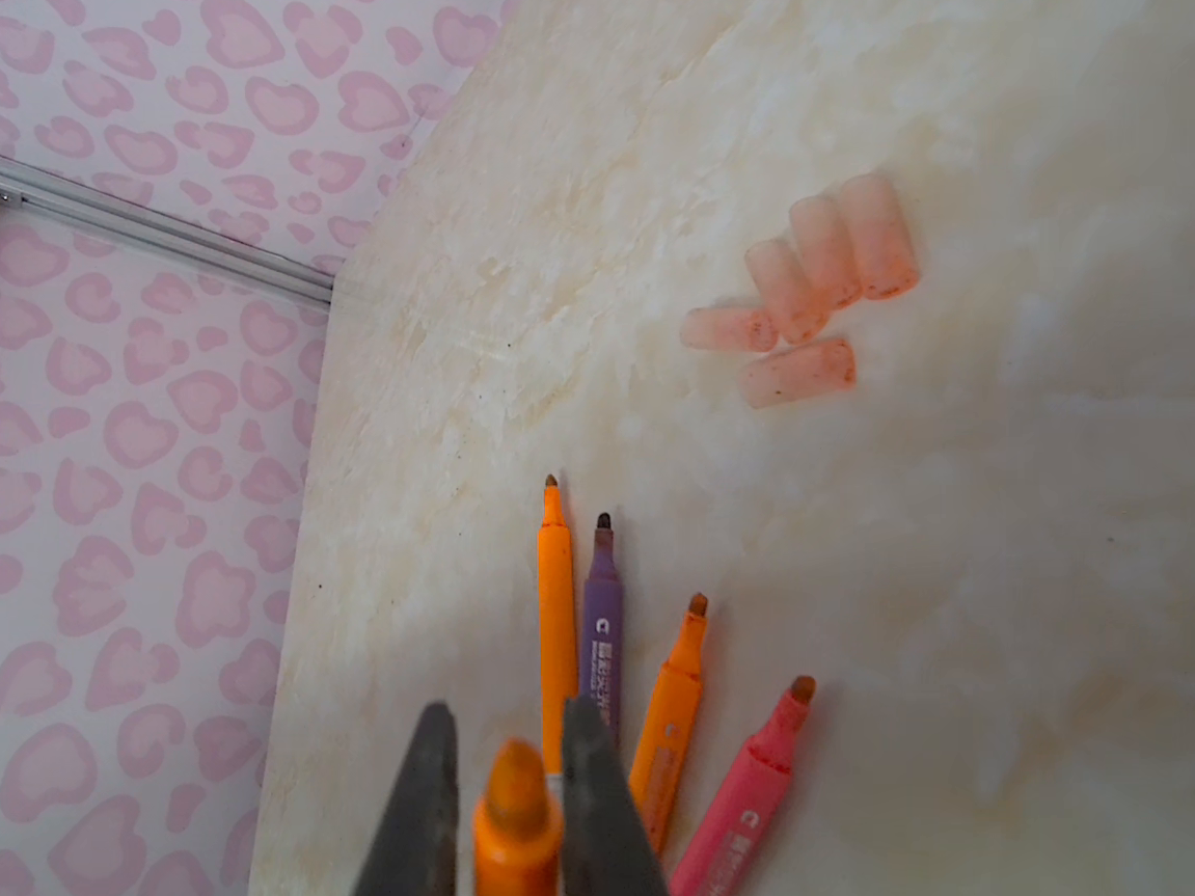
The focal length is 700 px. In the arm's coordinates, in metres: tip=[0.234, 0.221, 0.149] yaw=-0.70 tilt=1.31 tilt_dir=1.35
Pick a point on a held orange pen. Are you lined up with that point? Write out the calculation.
Held orange pen: at (514, 822)
Going straight down, the gripper lands at: (1047, 771)
Error right in the image ≈ 0.013 m, ignoring height (the point only appears left of the landing spot because of the viewpoint)
Error up in the image ≈ -0.007 m
Image right, in the arm's axes = (cos(yaw), sin(yaw)) = (cos(-0.70), sin(-0.70)) = (0.765, -0.644)
Image up, in the arm's axes = (-sin(yaw), cos(yaw)) = (0.644, 0.765)
Move = error right * image right + error up * image up = 0.013 * (0.765, -0.644) + (-0.007) * (0.644, 0.765) = (0.005, -0.014) m
Goal = tip + move = (0.234, 0.221) + (0.005, -0.014) = (0.239, 0.207) m
Length of the move = sqrt(0.005^2 + (-0.014)^2) = 0.015 m
Lined up (within 0.02 m)? 0.015 < 0.02, so yes
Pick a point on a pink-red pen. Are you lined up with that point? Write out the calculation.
Pink-red pen: at (753, 798)
Going straight down, the gripper lands at: (1047, 771)
Error right in the image ≈ -0.075 m
Error up in the image ≈ -0.003 m
Image right, in the arm's axes = (cos(yaw), sin(yaw)) = (cos(-0.70), sin(-0.70)) = (0.765, -0.644)
Image up, in the arm's axes = (-sin(yaw), cos(yaw)) = (0.644, 0.765)
Move = error right * image right + error up * image up = -0.075 * (0.765, -0.644) + (-0.003) * (0.644, 0.765) = (-0.059, 0.046) m
Goal = tip + move = (0.234, 0.221) + (-0.059, 0.046) = (0.175, 0.267) m
Length of the move = sqrt((-0.059)^2 + 0.046^2) = 0.075 m
Lined up (within 0.02 m)? 0.075 >= 0.02, so no
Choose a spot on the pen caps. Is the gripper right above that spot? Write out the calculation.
Pen caps: at (799, 293)
Going straight down, the gripper lands at: (1047, 771)
Error right in the image ≈ -0.019 m
Error up in the image ≈ 0.132 m
Image right, in the arm's axes = (cos(yaw), sin(yaw)) = (cos(-0.70), sin(-0.70)) = (0.765, -0.644)
Image up, in the arm's axes = (-sin(yaw), cos(yaw)) = (0.644, 0.765)
Move = error right * image right + error up * image up = -0.019 * (0.765, -0.644) + 0.132 * (0.644, 0.765) = (0.070, 0.113) m
Goal = tip + move = (0.234, 0.221) + (0.070, 0.113) = (0.304, 0.334) m
Length of the move = sqrt(0.070^2 + 0.113^2) = 0.133 m
Lined up (within 0.02 m)? 0.133 >= 0.02, so no
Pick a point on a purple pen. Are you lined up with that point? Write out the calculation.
Purple pen: at (602, 627)
Going straight down, the gripper lands at: (1047, 771)
Error right in the image ≈ -0.136 m
Error up in the image ≈ 0.053 m
Image right, in the arm's axes = (cos(yaw), sin(yaw)) = (cos(-0.70), sin(-0.70)) = (0.765, -0.644)
Image up, in the arm's axes = (-sin(yaw), cos(yaw)) = (0.644, 0.765)
Move = error right * image right + error up * image up = -0.136 * (0.765, -0.644) + 0.053 * (0.644, 0.765) = (-0.070, 0.128) m
Goal = tip + move = (0.234, 0.221) + (-0.070, 0.128) = (0.164, 0.349) m
Length of the move = sqrt((-0.070)^2 + 0.128^2) = 0.146 m
Lined up (within 0.02 m)? 0.146 >= 0.02, so no
